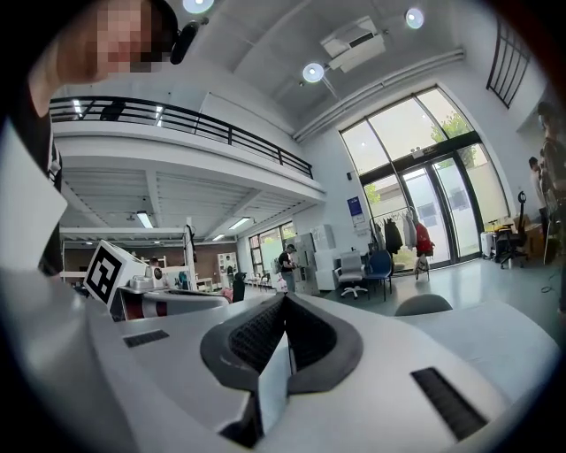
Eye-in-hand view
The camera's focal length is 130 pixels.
What is the distance between the camera and the surface at column 302, row 184? In centimeters, please. No need to be exact. Leave out the unit.
Answer: 301
Ranking the surface at column 359, row 261 and the surface at column 214, row 179 by distance from the camera, which comes out farther?
Answer: surface at column 359, row 261
Estimate the distance between the camera and the surface at column 322, row 189. In centimeters, please. No need to be exact. Leave out the unit.
Answer: 350
The surface at column 225, row 283 vs the surface at column 357, row 262: is the first one nearer the camera?
Answer: Nope
